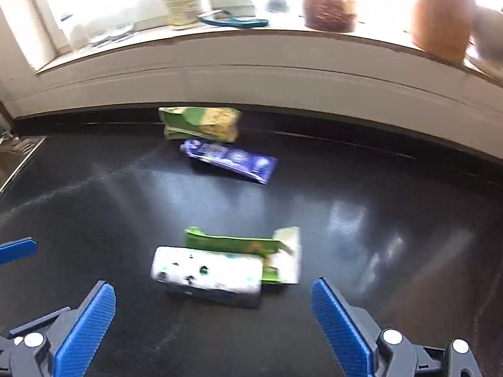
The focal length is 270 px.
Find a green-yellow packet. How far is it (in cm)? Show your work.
Location: (200, 123)
Edges: (198, 137), (199, 107)
Span in pixels = sqrt((199 - 198)^2 + (137 - 107)^2) = 30 px
Real span ≈ 4.8 cm
Depth = focal length * real span / span in pixels = 270 * 4.8 / 30 = 43.2 cm
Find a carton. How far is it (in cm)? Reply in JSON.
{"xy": [240, 246], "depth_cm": 27.0}
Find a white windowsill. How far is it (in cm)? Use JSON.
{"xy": [257, 38], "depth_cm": 32.1}
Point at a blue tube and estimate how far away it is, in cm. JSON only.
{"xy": [231, 159], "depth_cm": 38.7}
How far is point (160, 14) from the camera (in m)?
0.405
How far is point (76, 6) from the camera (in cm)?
39.6
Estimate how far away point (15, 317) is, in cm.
30.4
